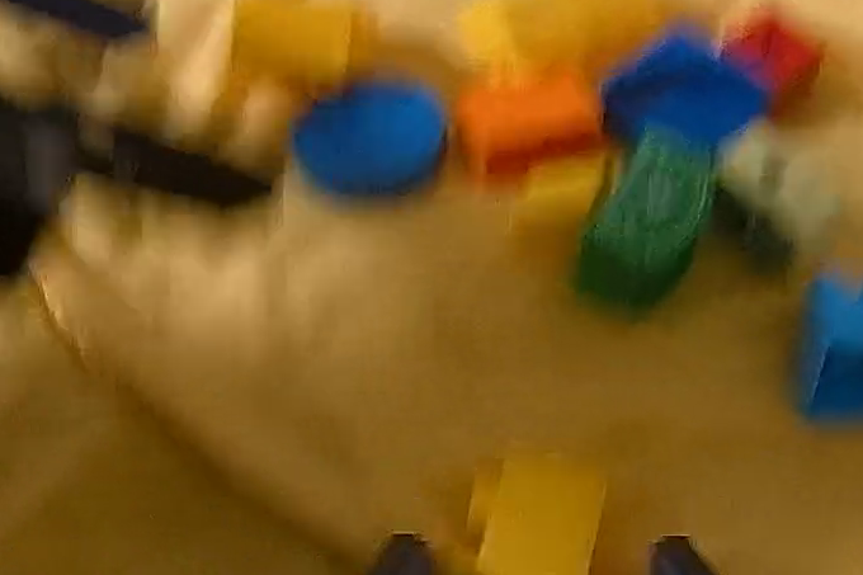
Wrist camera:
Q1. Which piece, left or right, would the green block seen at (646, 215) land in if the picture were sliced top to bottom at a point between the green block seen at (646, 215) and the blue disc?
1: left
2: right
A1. 2

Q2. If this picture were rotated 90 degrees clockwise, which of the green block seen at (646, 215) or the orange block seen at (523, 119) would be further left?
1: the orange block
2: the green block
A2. 2

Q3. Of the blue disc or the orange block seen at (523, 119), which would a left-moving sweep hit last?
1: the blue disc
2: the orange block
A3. 1

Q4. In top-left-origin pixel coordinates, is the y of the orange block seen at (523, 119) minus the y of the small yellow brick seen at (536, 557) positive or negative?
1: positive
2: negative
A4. 2

